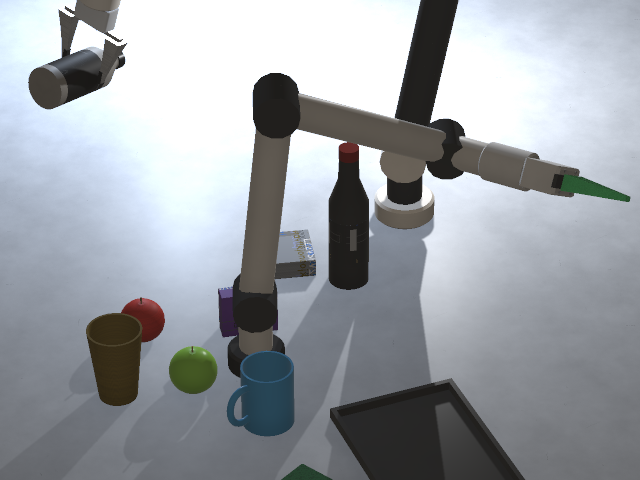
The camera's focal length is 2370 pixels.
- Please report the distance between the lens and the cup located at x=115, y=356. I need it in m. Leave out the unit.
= 3.24
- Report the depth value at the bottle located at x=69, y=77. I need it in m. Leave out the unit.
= 3.56
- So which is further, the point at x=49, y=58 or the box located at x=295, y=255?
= point at x=49, y=58
